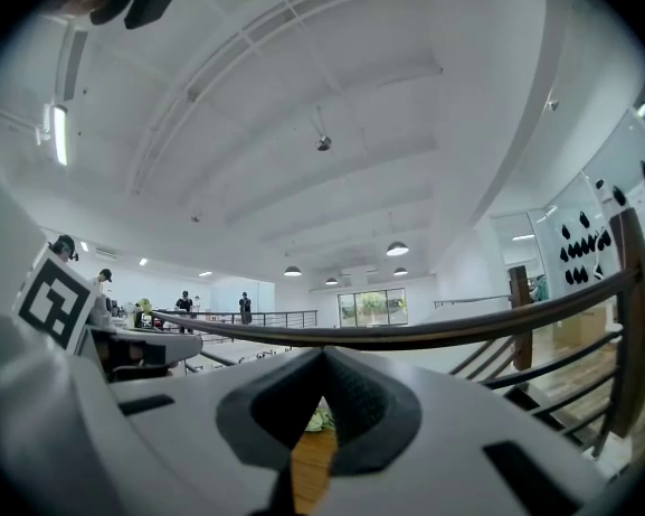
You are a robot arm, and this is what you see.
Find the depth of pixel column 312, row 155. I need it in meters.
2.705 m

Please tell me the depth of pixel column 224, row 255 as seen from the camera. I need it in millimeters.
4138 mm

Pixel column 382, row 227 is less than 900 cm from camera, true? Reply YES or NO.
YES

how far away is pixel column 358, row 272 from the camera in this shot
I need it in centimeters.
588.7 cm

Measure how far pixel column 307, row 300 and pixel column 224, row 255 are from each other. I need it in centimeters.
317.4 cm

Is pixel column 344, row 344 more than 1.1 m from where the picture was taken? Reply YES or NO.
NO

